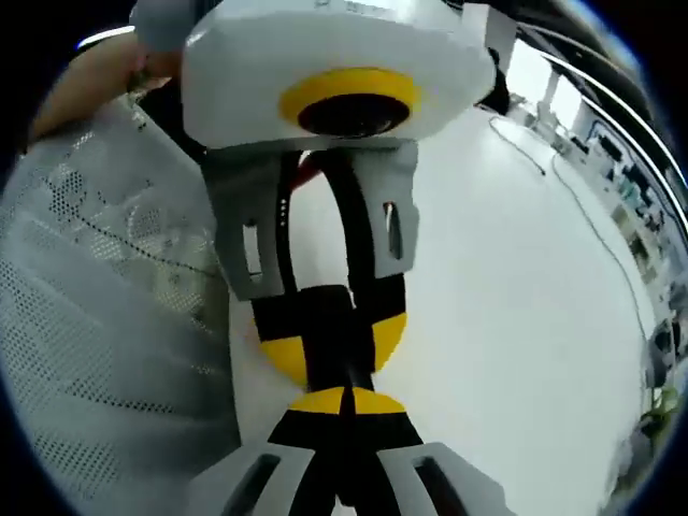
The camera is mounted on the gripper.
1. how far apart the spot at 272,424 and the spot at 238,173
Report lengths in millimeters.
~146mm
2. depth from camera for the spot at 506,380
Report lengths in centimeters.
~13.9cm
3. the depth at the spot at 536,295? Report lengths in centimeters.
~18.0cm
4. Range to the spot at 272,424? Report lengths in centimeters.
~12.3cm
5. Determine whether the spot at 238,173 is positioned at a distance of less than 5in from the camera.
Yep
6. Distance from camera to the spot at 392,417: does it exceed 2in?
Yep
